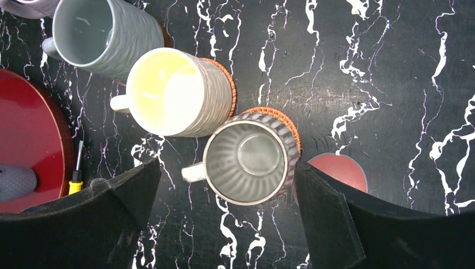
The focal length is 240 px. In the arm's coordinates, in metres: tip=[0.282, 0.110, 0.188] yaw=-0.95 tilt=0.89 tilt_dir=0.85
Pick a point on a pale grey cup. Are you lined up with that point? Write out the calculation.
Pale grey cup: at (246, 167)
Spot straight below the gripper: (266, 149)
Gap right in the picture ≈ -0.025 m
Gap up in the picture ≈ -0.024 m
Picture right, in the arm's axes = (cos(yaw), sin(yaw)) = (cos(-0.95), sin(-0.95)) = (0.582, -0.813)
Picture up, in the arm's axes = (-sin(yaw), cos(yaw)) = (0.813, 0.582)
Move = gap right × picture right + gap up × picture up = -0.025 × (0.582, -0.813) + (-0.024) × (0.813, 0.582) = (-0.034, 0.006) m
Target = tip + move = (0.282, 0.110) + (-0.034, 0.006) = (0.248, 0.116) m
Length of the move = √((-0.034)² + 0.006²) = 0.035 m
Lined up (within 0.02 m)? 0.035 ≥ 0.02, so no
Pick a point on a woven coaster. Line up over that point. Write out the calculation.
Woven coaster: at (228, 75)
Spot straight below the gripper: (266, 149)
Gap right in the picture ≈ -0.050 m
Gap up in the picture ≈ 0.096 m
Picture right, in the arm's axes = (cos(yaw), sin(yaw)) = (cos(-0.95), sin(-0.95)) = (0.582, -0.813)
Picture up, in the arm's axes = (-sin(yaw), cos(yaw)) = (0.813, 0.582)
Move = gap right × picture right + gap up × picture up = -0.050 × (0.582, -0.813) + 0.096 × (0.813, 0.582) = (0.049, 0.097) m
Target = tip + move = (0.282, 0.110) + (0.049, 0.097) = (0.331, 0.207) m
Length of the move = √(0.049² + 0.097²) = 0.109 m
Lined up already (within 0.02 m)? 0.109 ≥ 0.02, so no
